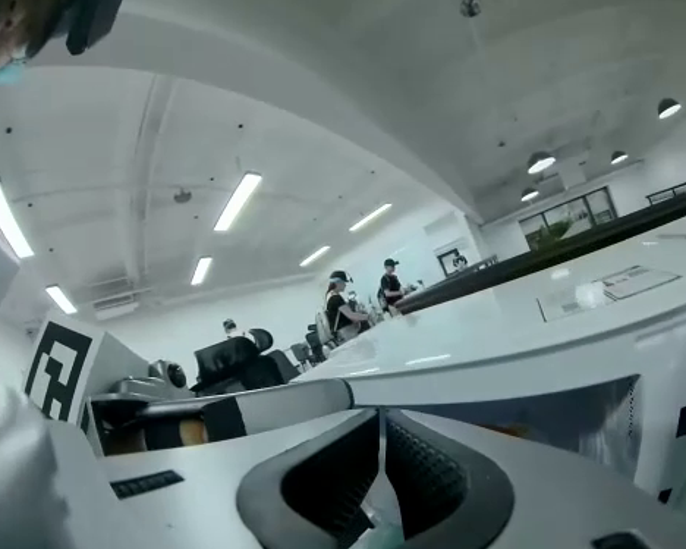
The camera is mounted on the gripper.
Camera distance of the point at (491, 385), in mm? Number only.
101
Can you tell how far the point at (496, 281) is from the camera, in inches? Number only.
26.8
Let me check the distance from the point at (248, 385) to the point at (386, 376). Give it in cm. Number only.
108.7
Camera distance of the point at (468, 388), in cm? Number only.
11.2
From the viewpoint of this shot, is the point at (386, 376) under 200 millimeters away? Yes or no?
yes
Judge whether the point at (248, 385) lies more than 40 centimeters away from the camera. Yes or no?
yes
